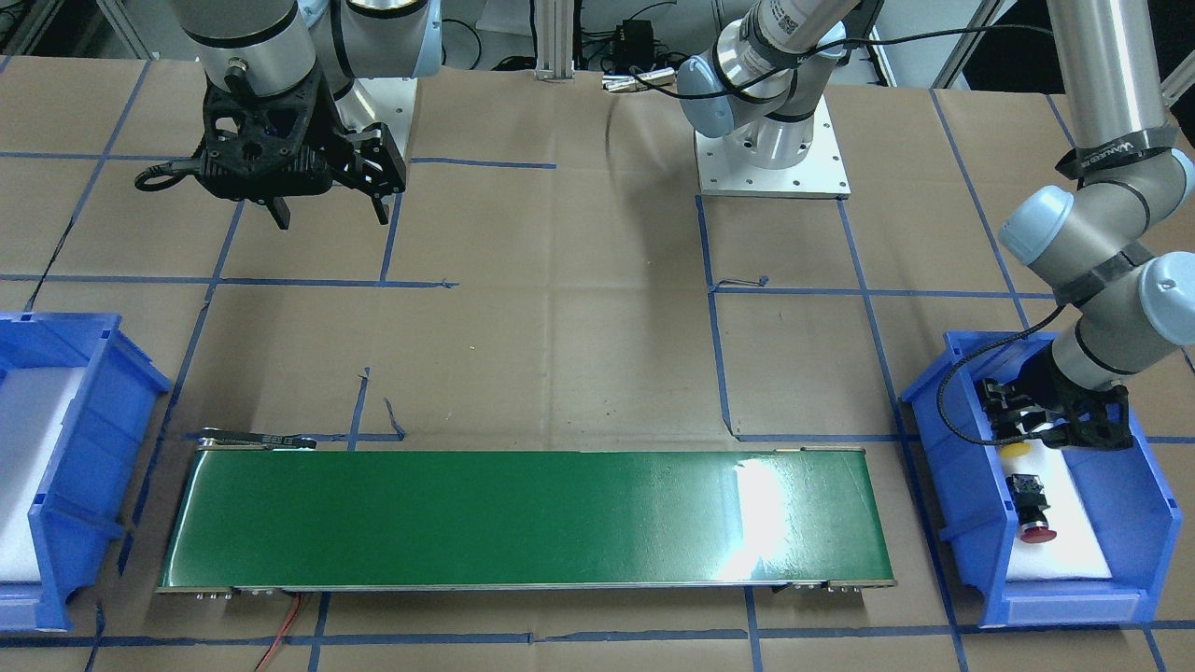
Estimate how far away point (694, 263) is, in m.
1.007
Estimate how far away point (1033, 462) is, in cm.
83.5
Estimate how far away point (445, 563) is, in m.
0.702
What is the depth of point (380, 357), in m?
0.905
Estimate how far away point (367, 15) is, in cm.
88.6
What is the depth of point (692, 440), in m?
0.863
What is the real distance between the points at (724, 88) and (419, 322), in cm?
53.3
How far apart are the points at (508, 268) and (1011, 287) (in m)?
0.781
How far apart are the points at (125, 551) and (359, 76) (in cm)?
69.7
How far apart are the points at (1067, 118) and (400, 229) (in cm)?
122.8
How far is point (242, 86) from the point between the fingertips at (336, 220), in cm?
20.2
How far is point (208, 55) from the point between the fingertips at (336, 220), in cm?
21.0
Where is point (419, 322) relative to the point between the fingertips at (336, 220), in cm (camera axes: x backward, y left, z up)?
-31.0, 0.6, -8.9
